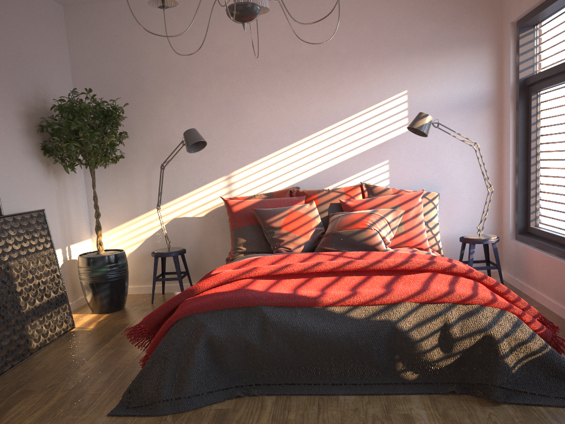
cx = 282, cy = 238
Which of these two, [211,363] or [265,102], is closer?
[211,363]

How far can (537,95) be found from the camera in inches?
167

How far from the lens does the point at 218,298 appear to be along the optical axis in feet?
9.22

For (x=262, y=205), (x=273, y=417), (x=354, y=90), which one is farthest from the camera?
(x=354, y=90)

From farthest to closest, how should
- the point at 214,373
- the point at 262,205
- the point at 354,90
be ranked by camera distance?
1. the point at 354,90
2. the point at 262,205
3. the point at 214,373

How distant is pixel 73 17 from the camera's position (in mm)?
4788

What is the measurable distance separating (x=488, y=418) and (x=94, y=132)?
355cm

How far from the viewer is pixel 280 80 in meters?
4.72

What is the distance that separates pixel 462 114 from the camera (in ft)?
15.2

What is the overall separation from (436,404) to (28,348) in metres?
2.80

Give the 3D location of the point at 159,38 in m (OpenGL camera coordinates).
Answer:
(-1.19, 1.95, -4.75)

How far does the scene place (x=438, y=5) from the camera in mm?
4499

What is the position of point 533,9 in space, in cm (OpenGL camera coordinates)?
(203, 185, -394)

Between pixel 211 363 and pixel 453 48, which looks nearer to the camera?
pixel 211 363

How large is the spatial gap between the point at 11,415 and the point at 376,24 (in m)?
4.24

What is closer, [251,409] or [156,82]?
[251,409]

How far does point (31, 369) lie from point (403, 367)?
7.96ft

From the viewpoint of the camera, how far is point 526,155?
4400 mm

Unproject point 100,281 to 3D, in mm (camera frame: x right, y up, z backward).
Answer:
(-1625, -379, -4368)

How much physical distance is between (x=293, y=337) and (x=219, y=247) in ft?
8.27

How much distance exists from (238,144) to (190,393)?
2869mm

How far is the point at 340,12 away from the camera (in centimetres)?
458

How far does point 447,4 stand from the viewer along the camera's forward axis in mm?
4490
